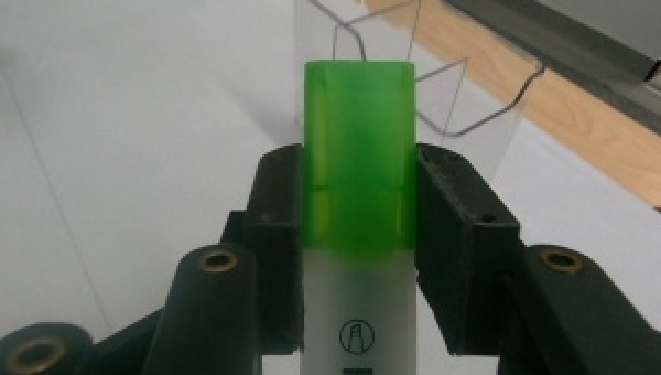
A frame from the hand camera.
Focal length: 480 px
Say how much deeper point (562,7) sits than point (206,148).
130.7cm
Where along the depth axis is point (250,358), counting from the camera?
5.4cm
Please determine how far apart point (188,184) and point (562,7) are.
170.5cm
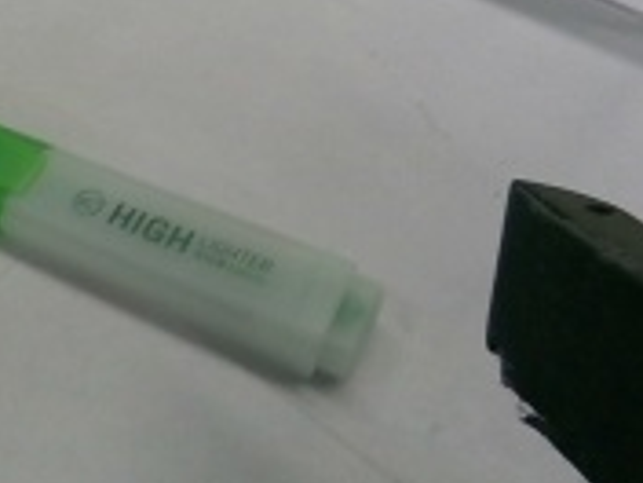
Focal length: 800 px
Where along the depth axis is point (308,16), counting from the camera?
23.3cm
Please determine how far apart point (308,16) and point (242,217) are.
7.5cm
